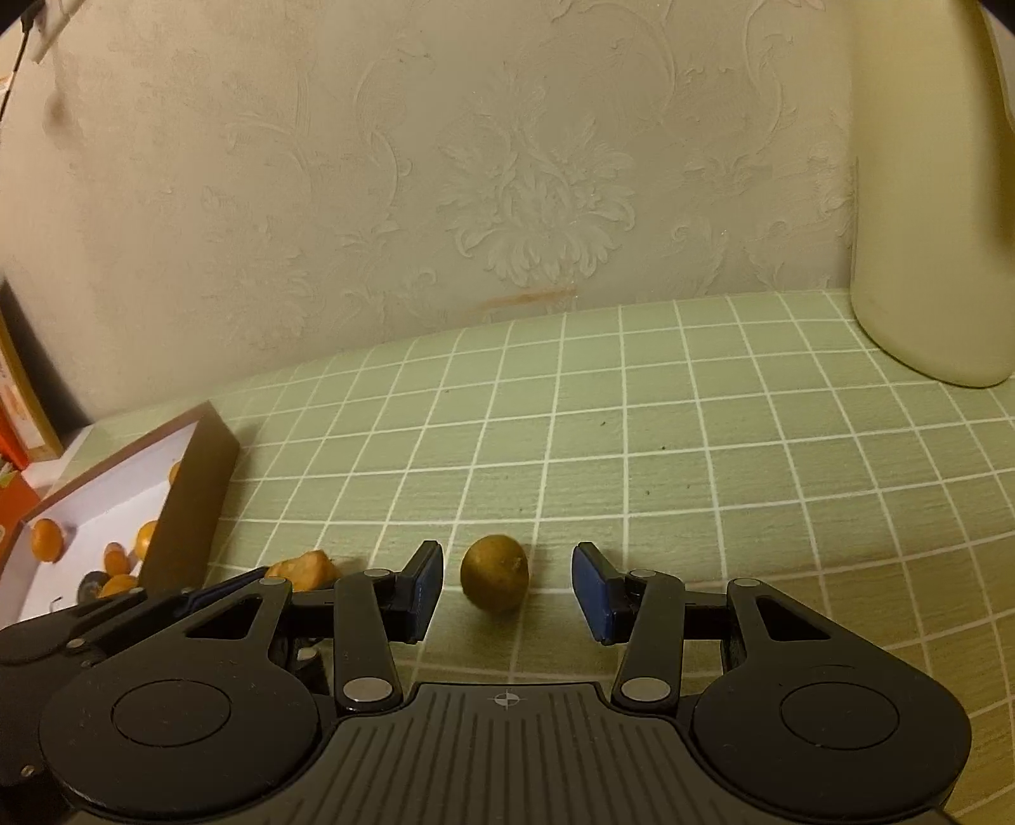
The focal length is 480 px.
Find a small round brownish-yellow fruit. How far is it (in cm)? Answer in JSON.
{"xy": [495, 565], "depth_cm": 16.3}
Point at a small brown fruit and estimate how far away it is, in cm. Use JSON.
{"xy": [114, 560], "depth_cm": 23.8}
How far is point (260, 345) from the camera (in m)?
0.422
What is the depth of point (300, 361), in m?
0.429
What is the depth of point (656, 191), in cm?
27.7
